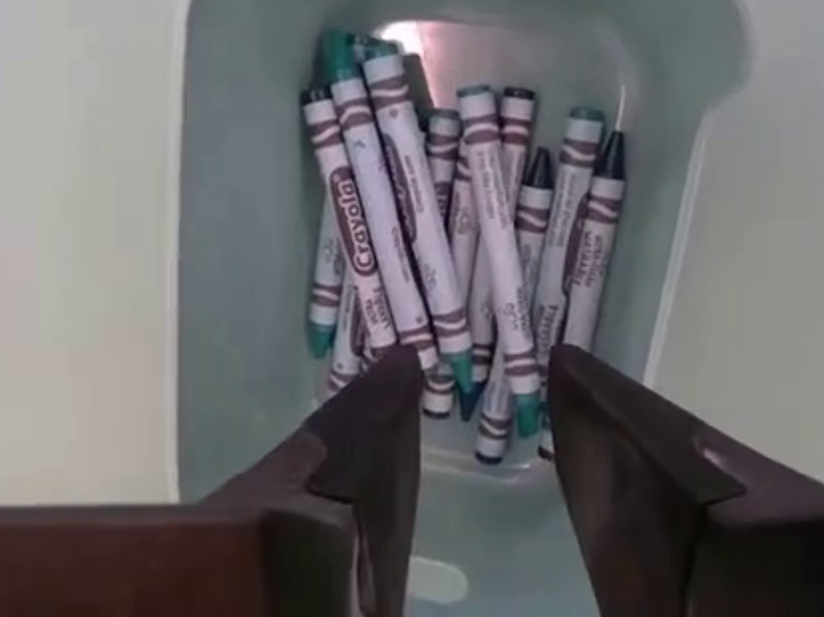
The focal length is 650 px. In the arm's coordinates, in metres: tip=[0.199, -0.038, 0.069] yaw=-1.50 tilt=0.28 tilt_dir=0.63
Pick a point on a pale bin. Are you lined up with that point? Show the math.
Pale bin: pixel (239, 200)
Where the gripper would land: (495, 323)
Offset right in the picture ≈ -0.056 m
Offset up in the picture ≈ 0.030 m
Picture right, in the arm's axes = (cos(yaw), sin(yaw)) = (cos(-1.50), sin(-1.50)) = (0.071, -0.997)
Picture up, in the arm's axes = (-sin(yaw), cos(yaw)) = (0.997, 0.071)
Move = offset right · picture right + offset up · picture up = -0.056 · (0.071, -0.997) + 0.030 · (0.997, 0.071) = (0.026, 0.058) m
New position = tip + move = (0.199, -0.038) + (0.026, 0.058) = (0.225, 0.020) m
Length of the move = √(0.026² + 0.058²) = 0.064 m
Lined up (within 0.02 m)? 0.064 ≥ 0.02, so no
